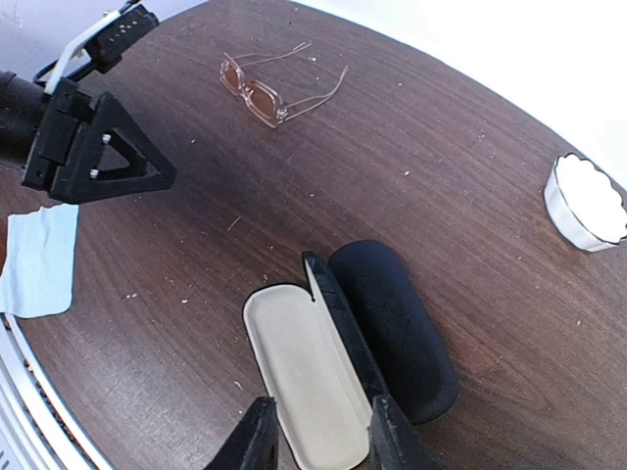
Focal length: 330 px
The depth of the surface at <100, 294> is 26.6 cm.
Comparing how far the surface at <113, 213> and the surface at <331, 80> are from the camera, the nearer is the surface at <113, 213>.
Taking the surface at <381, 346> as the reference, the surface at <381, 57> is farther away by 25.6 cm.
The surface at <531, 191> is at a depth of 37.0 cm.
The camera sees the surface at <522, 64> at a depth of 43.0 cm.
In the real scene, the surface at <100, 294> and the surface at <522, 64> are separated by 66.2 cm, point to point.
